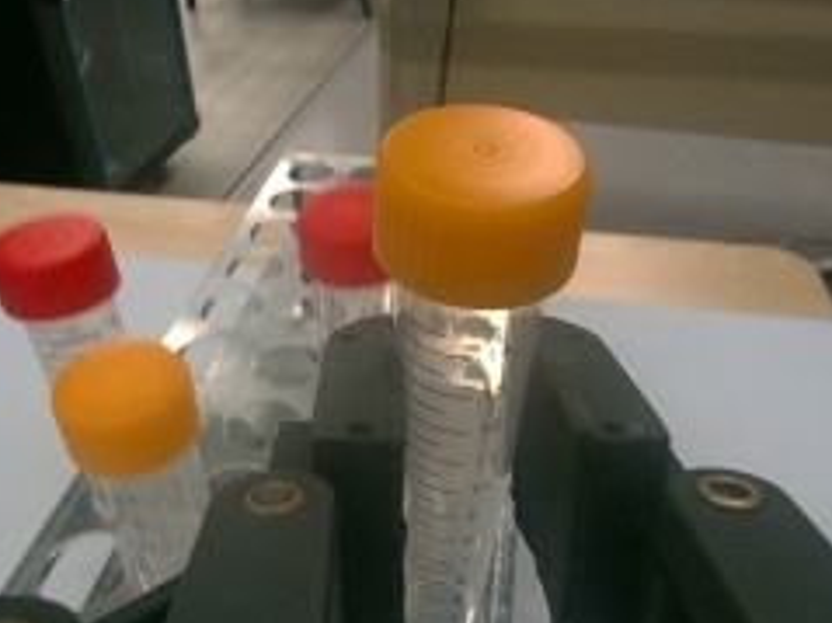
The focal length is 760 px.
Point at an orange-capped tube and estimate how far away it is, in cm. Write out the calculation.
Location: (123, 398)
Edge pixels: (87, 482), (198, 439)
Span in the image = sqrt((198 - 87)^2 + (482 - 439)^2) = 119 px
Actual span: about 1.8 cm
Depth = focal length * actual span / span in the image = 760 * 1.8 / 119 = 11.5 cm
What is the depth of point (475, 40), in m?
1.35
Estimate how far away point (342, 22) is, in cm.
307.8
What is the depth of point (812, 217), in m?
1.86
